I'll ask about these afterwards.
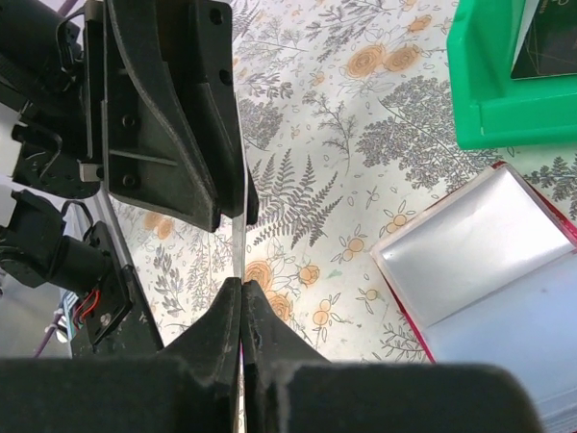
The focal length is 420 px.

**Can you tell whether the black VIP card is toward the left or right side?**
right

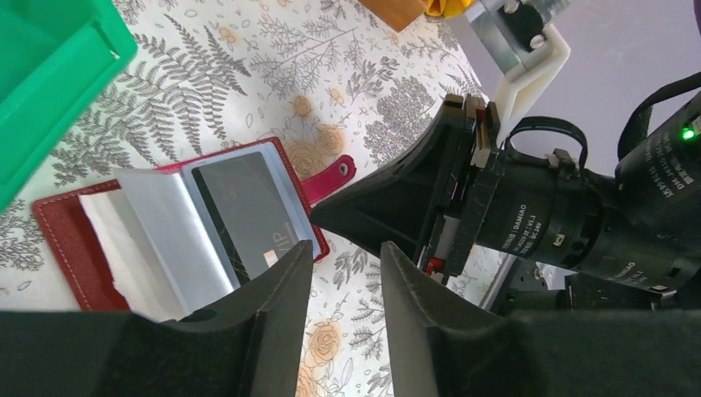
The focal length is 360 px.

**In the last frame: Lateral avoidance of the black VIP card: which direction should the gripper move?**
right

